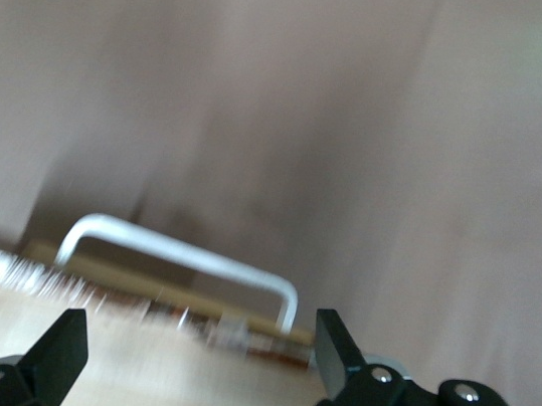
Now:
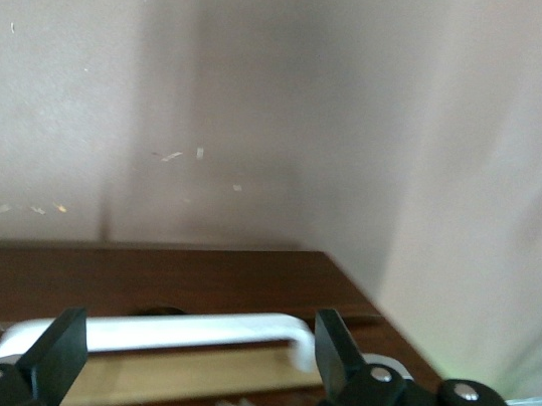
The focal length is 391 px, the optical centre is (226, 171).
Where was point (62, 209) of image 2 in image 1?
hidden
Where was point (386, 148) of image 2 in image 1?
hidden
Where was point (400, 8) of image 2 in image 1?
[358, 226]
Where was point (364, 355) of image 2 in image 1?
on the gripper
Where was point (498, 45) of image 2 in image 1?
[435, 269]
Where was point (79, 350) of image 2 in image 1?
on the gripper
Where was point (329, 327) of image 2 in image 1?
on the gripper
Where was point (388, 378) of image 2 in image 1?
on the gripper
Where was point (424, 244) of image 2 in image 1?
out of view
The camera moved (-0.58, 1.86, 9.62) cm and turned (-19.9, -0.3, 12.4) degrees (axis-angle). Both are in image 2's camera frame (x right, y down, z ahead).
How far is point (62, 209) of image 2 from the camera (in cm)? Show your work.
Match in image 1: hidden, so can't triangulate
Depth by eye ≈ 32.5 cm
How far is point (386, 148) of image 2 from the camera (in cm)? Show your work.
Match in image 1: hidden, so can't triangulate
Depth by eye ≈ 37.8 cm
